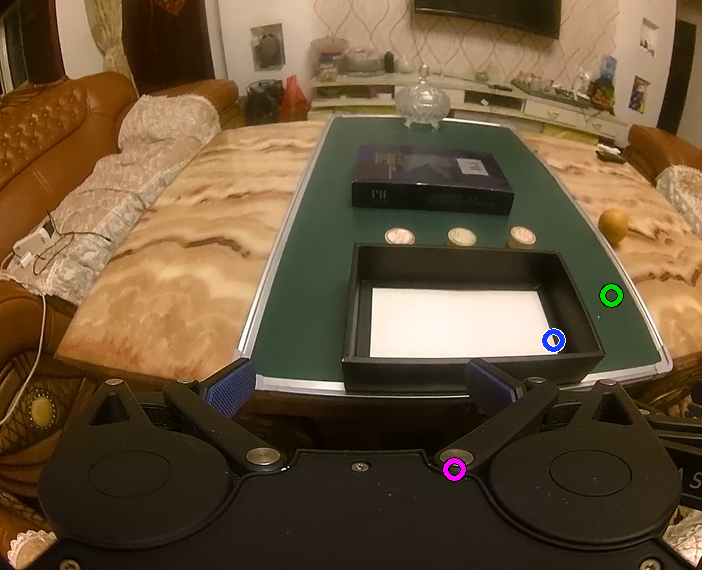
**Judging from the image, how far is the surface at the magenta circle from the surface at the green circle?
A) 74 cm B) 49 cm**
B) 49 cm

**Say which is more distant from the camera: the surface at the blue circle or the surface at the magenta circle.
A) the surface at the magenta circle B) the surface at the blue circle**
B) the surface at the blue circle

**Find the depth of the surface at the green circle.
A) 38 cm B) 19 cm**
A) 38 cm

